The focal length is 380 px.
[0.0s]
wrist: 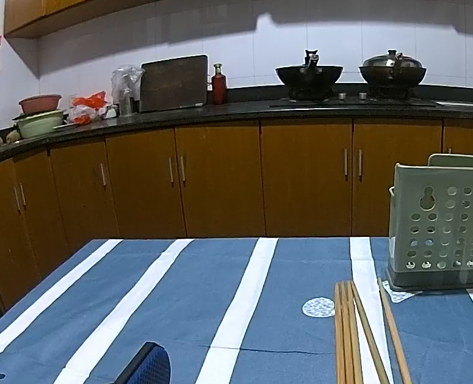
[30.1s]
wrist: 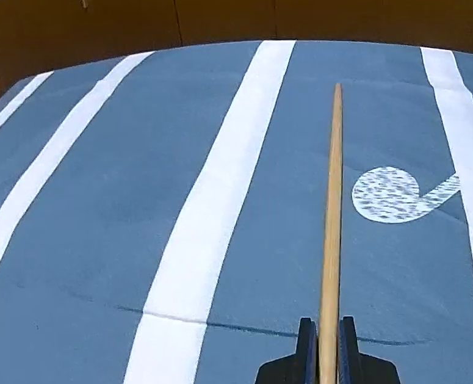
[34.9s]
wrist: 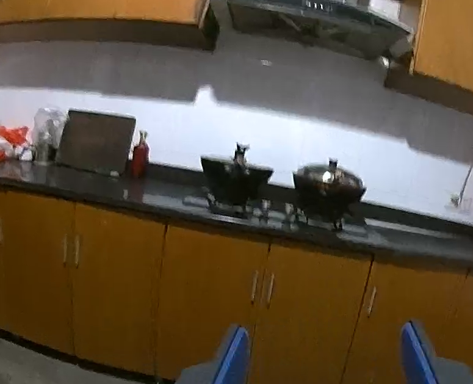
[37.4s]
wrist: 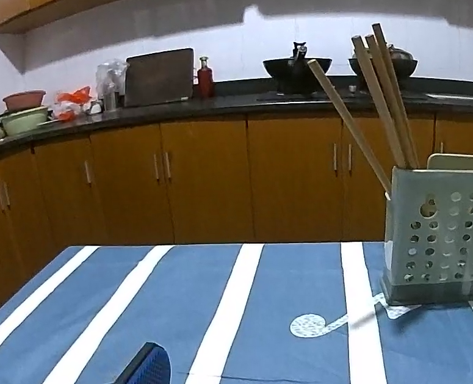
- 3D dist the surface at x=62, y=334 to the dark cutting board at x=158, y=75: 191 cm
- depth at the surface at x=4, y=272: 154 cm
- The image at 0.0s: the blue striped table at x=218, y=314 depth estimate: 38 cm
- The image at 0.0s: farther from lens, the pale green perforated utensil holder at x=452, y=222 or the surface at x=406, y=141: The surface at x=406, y=141
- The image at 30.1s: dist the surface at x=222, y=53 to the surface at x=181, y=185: 15 cm
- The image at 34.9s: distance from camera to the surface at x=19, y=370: 131 cm
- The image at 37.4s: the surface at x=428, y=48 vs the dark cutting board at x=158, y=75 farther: The dark cutting board at x=158, y=75
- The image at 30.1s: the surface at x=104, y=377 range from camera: 13 cm
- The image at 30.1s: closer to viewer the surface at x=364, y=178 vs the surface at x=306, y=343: The surface at x=306, y=343
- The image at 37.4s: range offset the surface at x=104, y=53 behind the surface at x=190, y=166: 54 cm
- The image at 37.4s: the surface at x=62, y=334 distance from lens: 35 cm
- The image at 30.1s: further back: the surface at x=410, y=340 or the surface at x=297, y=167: The surface at x=297, y=167
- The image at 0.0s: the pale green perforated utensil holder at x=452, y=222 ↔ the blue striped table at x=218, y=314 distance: 27 cm
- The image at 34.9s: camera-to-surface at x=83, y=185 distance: 149 cm
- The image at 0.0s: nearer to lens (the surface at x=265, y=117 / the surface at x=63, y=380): The surface at x=63, y=380
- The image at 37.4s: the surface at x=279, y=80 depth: 168 cm
